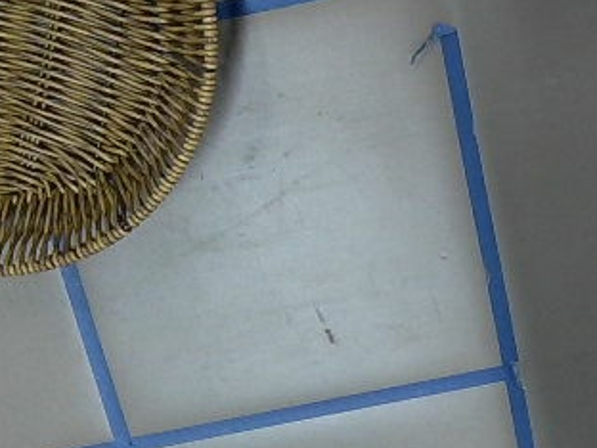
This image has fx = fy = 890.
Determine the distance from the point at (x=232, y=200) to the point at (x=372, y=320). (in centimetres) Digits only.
10.4
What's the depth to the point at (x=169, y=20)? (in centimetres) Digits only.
46.4
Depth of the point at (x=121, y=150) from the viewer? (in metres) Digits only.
0.489
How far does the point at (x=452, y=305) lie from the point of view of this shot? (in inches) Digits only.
19.7
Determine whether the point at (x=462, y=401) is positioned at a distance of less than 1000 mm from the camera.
yes
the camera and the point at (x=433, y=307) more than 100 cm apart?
no
